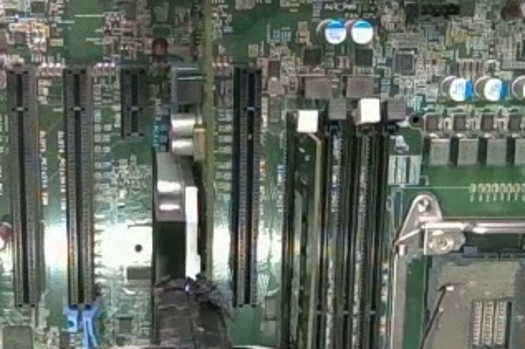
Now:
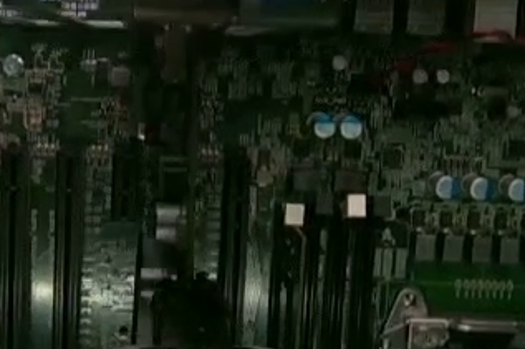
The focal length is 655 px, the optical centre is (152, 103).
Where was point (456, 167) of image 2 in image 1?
[469, 70]
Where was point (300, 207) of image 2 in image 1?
[313, 114]
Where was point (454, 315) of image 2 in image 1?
[469, 218]
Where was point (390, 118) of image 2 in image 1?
[401, 22]
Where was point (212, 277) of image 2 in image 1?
[226, 189]
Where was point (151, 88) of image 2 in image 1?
[156, 1]
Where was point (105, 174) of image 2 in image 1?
[113, 92]
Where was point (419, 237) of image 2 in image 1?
[433, 142]
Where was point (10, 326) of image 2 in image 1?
[25, 249]
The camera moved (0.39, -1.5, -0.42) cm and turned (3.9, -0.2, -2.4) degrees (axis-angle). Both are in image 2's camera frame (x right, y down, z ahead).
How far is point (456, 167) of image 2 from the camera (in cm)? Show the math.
In image 1: (469, 70)
Lens distortion: small
With the camera's turn undone = (469, 70) rotated by (-3.9, 0.2, 2.4) degrees = (472, 128)
Shift in y = 128 - 167 = -39 px
Pixels from centre = 128 - 103 = 25 px
Depth = (focal length * move down - pixels from centre * move ahead) / shift = (655 * (-1.5) - 25 * (-0.42)) / (-39) = (-982.5 - (-10.5)) / (-39) = -972 / (-39) = 24.9 cm
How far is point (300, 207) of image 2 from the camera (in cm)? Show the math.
In image 1: (313, 114)
Lens distortion: small
With the camera's turn undone = (313, 114) rotated by (-3.9, 0.2, 2.4) degrees = (315, 166)
Shift in y = 166 - 207 = -41 px
Pixels from centre = 166 - 103 = 63 px
Depth = (focal length * move down - pixels from centre * move ahead) / shift = (655 * (-1.5) - 63 * (-0.42)) / (-41) = (-982.5 - (-26.46)) / (-41) = -956.04 / (-41) = 23.3 cm
